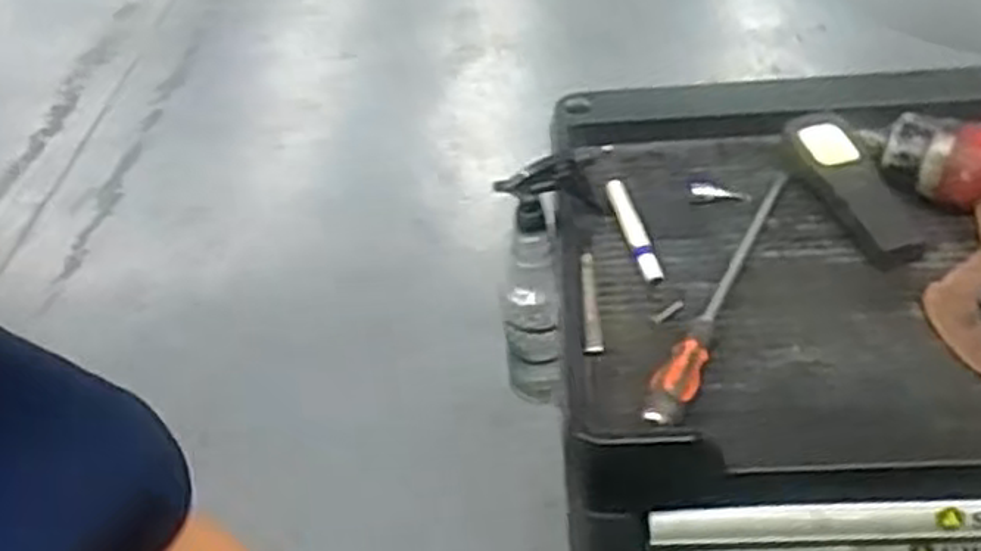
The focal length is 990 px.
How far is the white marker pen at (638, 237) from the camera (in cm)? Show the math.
Opposite edges: (611, 179), (657, 282)
Physical size across the view ~ 10.3 cm
Size in the image = sqrt((657 - 611)**2 + (282 - 179)**2) = 113 px
Depth = focal length * physical size / size in the image = 990 * 10.3 / 113 = 90.2 cm
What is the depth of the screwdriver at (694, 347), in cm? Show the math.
Opposite edges: (788, 179), (642, 416)
Physical size across the view ~ 23.8 cm
Size in the image = sqrt((788 - 642)**2 + (416 - 179)**2) = 278 px
Depth = focal length * physical size / size in the image = 990 * 23.8 / 278 = 84.8 cm
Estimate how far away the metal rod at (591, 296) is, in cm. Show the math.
Opposite edges: (590, 252), (594, 354)
Physical size across the view ~ 8.8 cm
Size in the image = sqrt((594 - 590)**2 + (354 - 252)**2) = 102 px
Depth = focal length * physical size / size in the image = 990 * 8.8 / 102 = 85.4 cm
